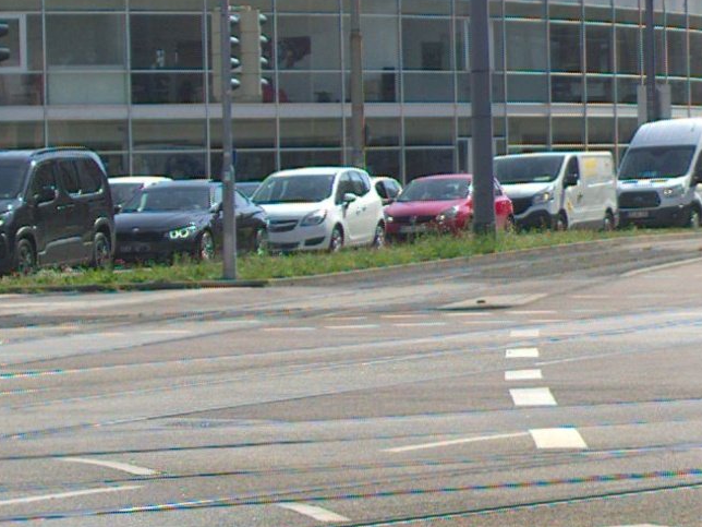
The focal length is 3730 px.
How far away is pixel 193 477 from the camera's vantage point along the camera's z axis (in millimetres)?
17670

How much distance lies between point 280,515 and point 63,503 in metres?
1.43

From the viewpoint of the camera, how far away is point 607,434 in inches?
776

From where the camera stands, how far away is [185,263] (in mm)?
50756

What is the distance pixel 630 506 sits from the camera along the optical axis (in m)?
15.6

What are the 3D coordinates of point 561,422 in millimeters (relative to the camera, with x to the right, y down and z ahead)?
(1187, 890, 20962)

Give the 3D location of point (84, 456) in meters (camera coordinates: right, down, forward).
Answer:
(-1.37, 0.98, 19.27)

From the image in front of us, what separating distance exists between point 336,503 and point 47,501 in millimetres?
1275

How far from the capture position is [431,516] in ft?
50.5

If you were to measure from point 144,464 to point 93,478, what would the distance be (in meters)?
0.62

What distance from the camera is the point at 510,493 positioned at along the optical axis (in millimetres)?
16540

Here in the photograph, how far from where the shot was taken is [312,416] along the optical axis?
72.0 ft

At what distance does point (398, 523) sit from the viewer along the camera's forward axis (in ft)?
49.6

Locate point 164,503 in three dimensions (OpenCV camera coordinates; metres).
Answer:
(-0.82, 1.05, 16.49)

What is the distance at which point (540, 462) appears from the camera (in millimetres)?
18116

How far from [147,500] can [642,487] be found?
7.20 feet

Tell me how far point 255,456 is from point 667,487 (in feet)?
9.93

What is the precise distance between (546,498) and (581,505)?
1.28 feet
